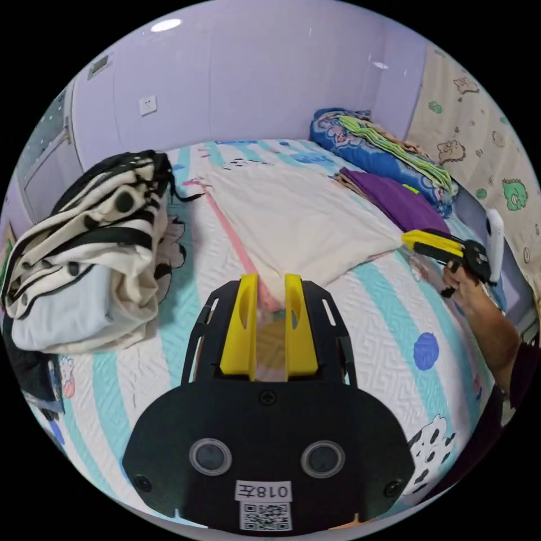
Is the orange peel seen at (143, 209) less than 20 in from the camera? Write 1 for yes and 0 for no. I don't see any orange peel in this image.
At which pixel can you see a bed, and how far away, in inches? (383, 332), 7.6 in
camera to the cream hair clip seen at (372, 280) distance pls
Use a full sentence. I can't tell, because I don't see any cream hair clip.
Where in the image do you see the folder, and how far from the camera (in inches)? I can't spot any folder.
